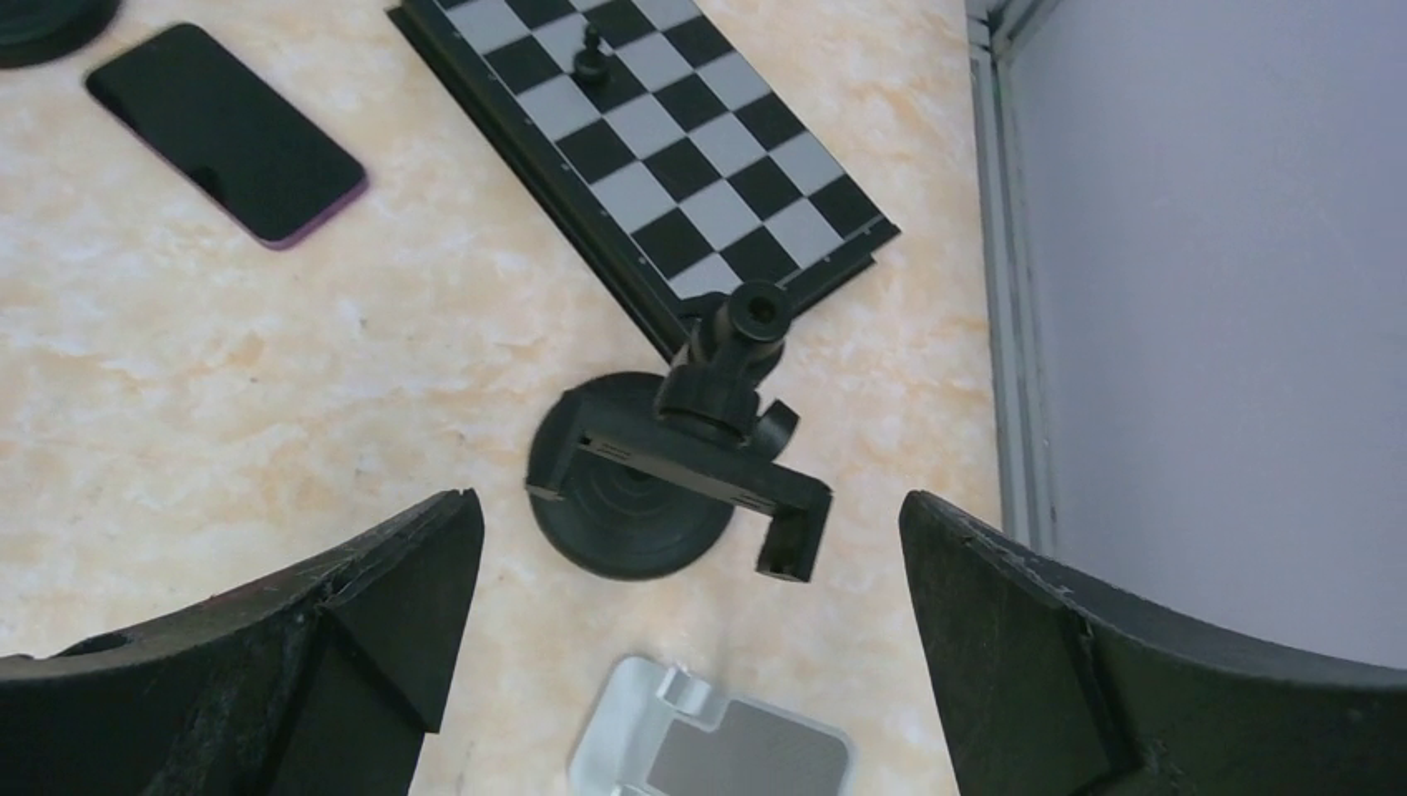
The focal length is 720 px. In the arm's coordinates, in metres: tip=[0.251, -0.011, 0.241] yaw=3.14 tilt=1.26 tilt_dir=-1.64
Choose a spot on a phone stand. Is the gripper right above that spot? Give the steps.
Phone stand: pixel (671, 435)
Where the gripper would land: (598, 615)
Gap right in the picture ≈ 0.000 m
Gap up in the picture ≈ 0.022 m
Picture right, in the arm's axes = (cos(yaw), sin(yaw)) = (cos(3.14), sin(3.14)) = (-1.000, 0.002)
Picture up, in the arm's axes = (-sin(yaw), cos(yaw)) = (-0.002, -1.000)
Move = gap right · picture right + gap up · picture up = 0.000 · (-1.000, 0.002) + 0.022 · (-0.002, -1.000) = (0.000, -0.022) m
Goal = tip + move = (0.251, -0.011) + (0.000, -0.022) = (0.251, -0.033) m
Length of the move = √(0.000² + (-0.022)²) = 0.022 m
Lined up (within 0.02 m)? 0.022 ≥ 0.02, so no
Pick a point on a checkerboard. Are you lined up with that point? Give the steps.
Checkerboard: pixel (686, 181)
Where the gripper would land: (598, 615)
Gap right in the picture ≈ 0.033 m
Gap up in the picture ≈ 0.239 m
Picture right, in the arm's axes = (cos(yaw), sin(yaw)) = (cos(3.14), sin(3.14)) = (-1.000, 0.002)
Picture up, in the arm's axes = (-sin(yaw), cos(yaw)) = (-0.002, -1.000)
Move = gap right · picture right + gap up · picture up = 0.033 · (-1.000, 0.002) + 0.239 · (-0.002, -1.000) = (-0.033, -0.239) m
Goal = tip + move = (0.251, -0.011) + (-0.033, -0.239) = (0.218, -0.250) m
Length of the move = √((-0.033)² + (-0.239)²) = 0.241 m
Lined up (within 0.02 m)? 0.241 ≥ 0.02, so no
